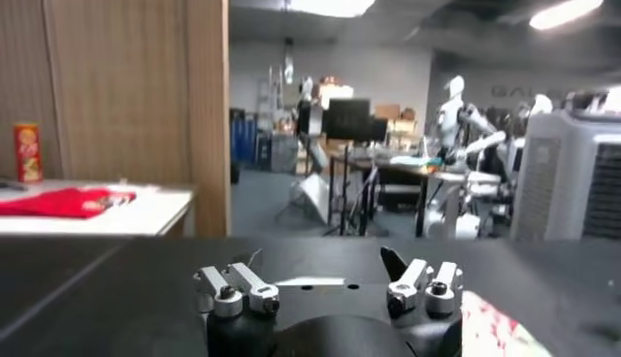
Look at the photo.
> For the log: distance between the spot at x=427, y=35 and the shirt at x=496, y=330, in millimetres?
Looks like 7861mm.
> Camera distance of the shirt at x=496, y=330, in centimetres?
Its depth is about 39.2cm.
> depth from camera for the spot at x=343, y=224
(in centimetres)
I'd say 254.9cm.
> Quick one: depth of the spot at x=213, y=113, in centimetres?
I'd say 111.1cm.
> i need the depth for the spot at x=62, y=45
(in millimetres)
The spot at x=62, y=45 sits about 1208mm away.
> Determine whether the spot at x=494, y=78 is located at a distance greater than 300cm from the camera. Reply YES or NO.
YES.
